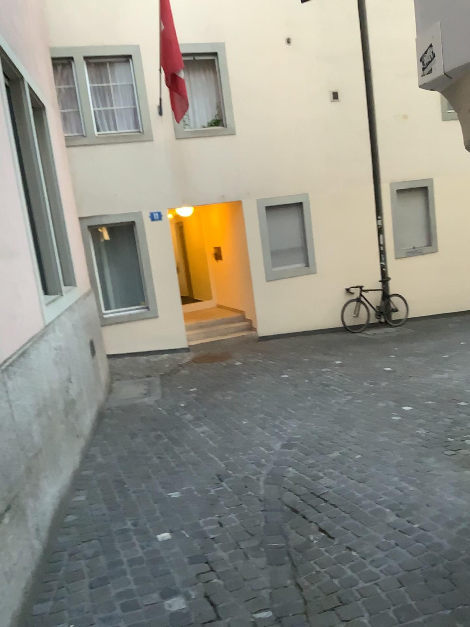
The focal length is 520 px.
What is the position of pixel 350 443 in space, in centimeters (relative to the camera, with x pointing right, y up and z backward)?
(94, -111, -425)

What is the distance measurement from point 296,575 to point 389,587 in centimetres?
45

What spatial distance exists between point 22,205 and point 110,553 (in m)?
2.57

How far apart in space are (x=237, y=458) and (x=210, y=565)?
1.48 meters

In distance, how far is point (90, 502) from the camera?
11.8 ft

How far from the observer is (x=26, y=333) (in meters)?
3.40

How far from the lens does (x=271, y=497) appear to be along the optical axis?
3453 mm

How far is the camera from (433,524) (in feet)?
9.22

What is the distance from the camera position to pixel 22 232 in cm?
377

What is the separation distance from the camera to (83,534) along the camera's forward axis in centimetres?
316

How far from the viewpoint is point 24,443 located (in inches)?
117

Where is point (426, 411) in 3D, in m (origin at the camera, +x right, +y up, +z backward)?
(1.77, -0.97, -4.82)

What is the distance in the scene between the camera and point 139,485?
3.84m

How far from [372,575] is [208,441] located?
2.39m

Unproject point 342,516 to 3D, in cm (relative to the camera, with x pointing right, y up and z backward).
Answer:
(63, -123, -305)

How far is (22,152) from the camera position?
491cm
